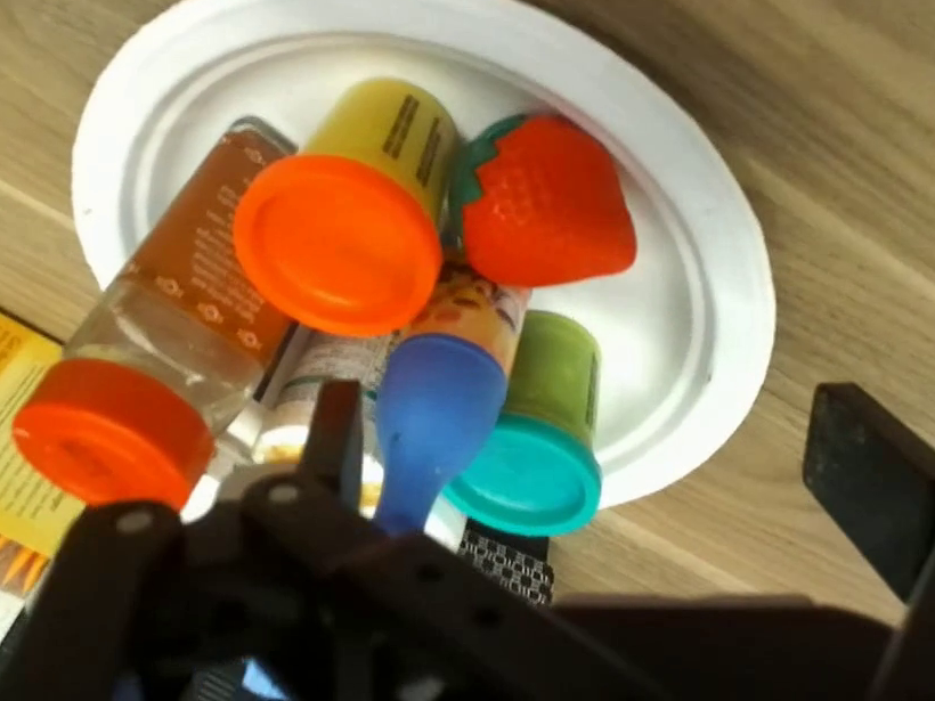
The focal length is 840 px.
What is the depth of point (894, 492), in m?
0.13
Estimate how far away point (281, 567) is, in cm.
10.7
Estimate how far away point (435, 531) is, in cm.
25.6
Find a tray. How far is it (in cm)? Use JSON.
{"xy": [730, 221], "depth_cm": 20.9}
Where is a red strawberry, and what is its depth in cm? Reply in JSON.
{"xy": [551, 205], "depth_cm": 20.3}
